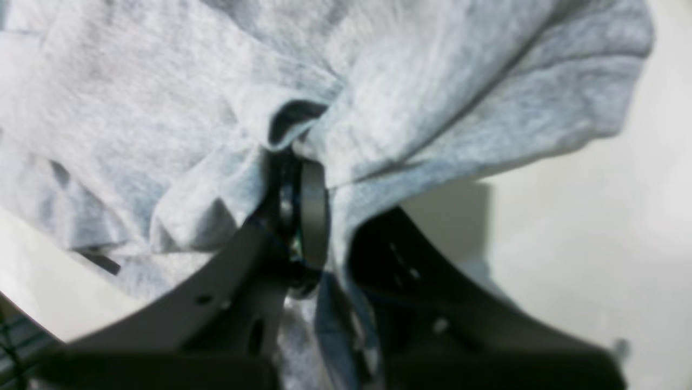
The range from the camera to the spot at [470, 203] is 4.2 in.
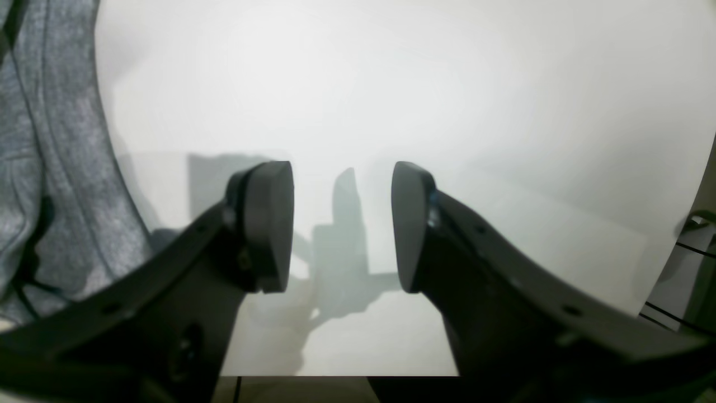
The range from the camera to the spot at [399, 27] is 5.3 in.
